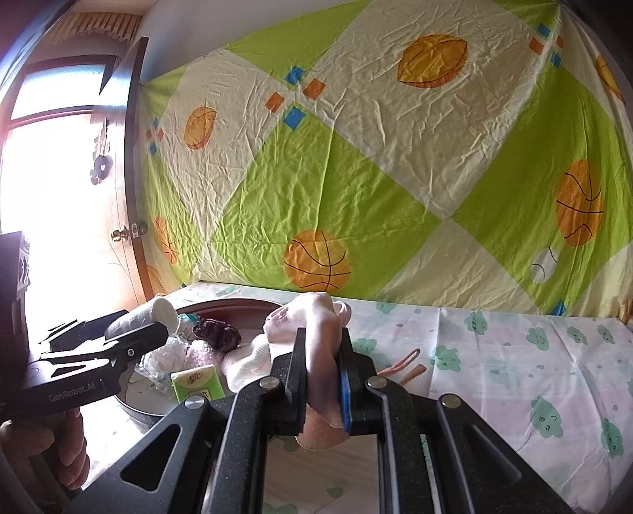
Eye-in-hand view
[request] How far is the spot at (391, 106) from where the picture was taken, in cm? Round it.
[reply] It's about 33 centimetres away.
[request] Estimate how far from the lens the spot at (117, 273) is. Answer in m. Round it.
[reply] 0.88 metres.
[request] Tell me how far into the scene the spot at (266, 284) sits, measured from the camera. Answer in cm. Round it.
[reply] 59 centimetres or so.
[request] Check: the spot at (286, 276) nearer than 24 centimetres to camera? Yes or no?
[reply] no
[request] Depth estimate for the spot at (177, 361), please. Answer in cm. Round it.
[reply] It's 24 centimetres away.
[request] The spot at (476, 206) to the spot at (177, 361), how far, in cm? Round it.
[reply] My estimate is 49 centimetres.
